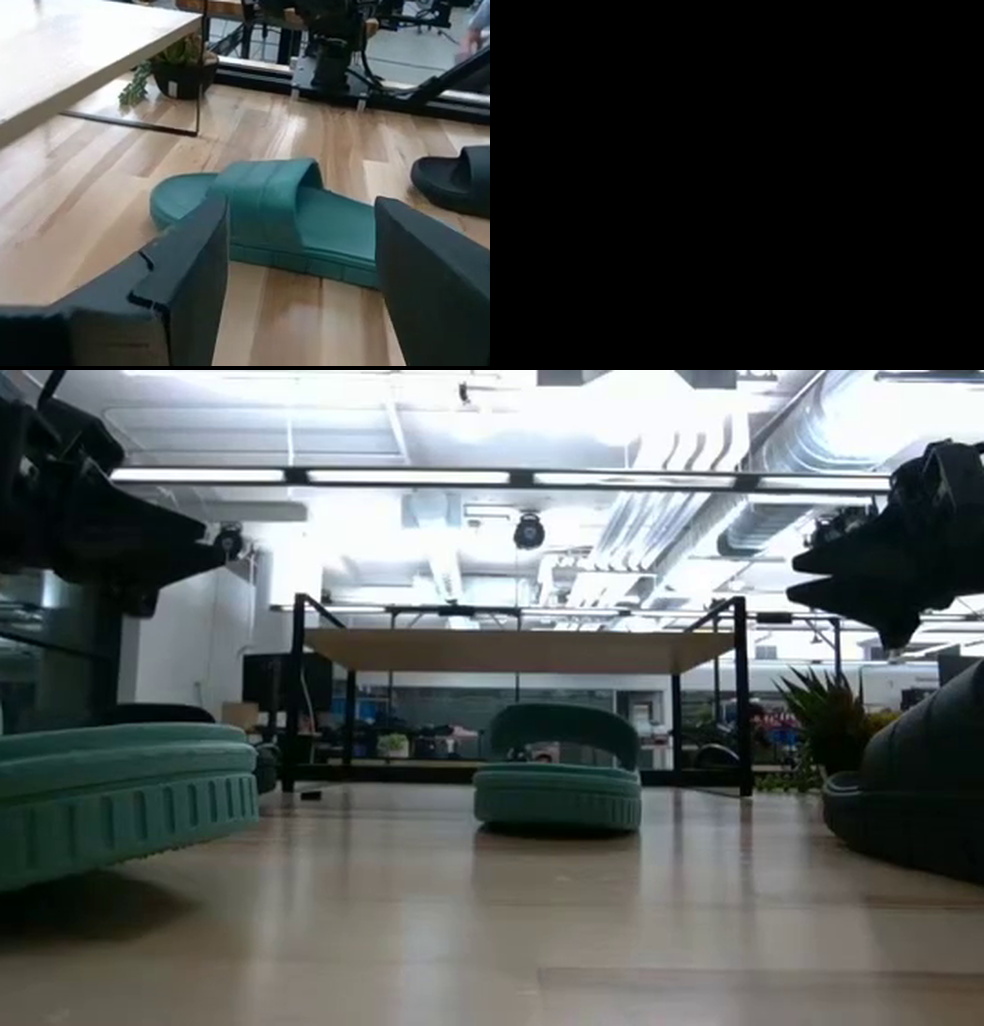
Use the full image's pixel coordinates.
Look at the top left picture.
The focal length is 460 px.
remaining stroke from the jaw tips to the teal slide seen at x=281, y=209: 21.7 centimetres
